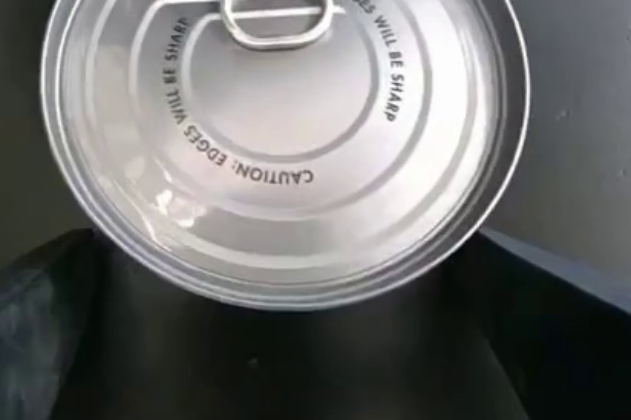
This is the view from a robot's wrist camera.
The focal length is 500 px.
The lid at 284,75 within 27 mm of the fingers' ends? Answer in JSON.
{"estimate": false}
